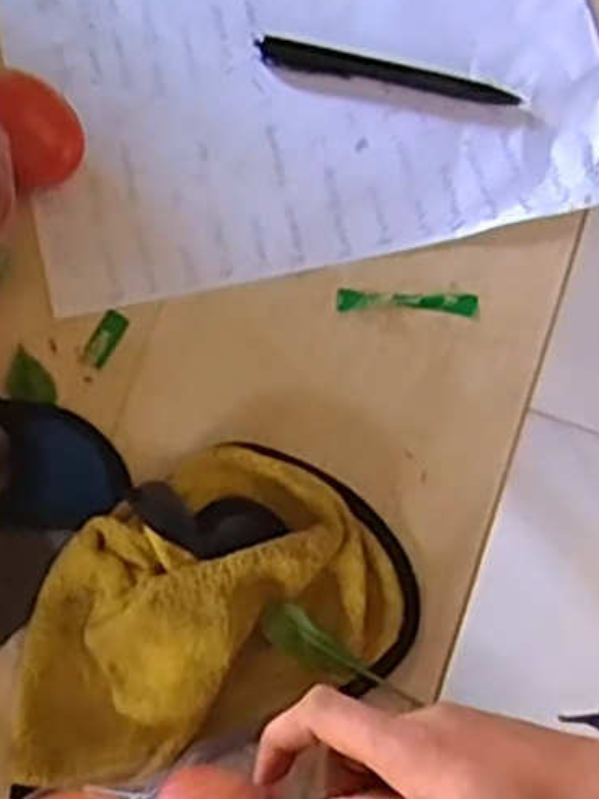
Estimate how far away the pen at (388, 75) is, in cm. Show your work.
Opposite edges: (256, 47), (523, 104)
True size parallel to the image plane ≈ 13.7 cm
Size in the image = √((523 - 256)² + (104 - 47)²) = 273 px
Focal length ≈ 1070 px
Depth = focal length · true size / size in the image = 1070 · 13.7 / 273 = 53.7 cm
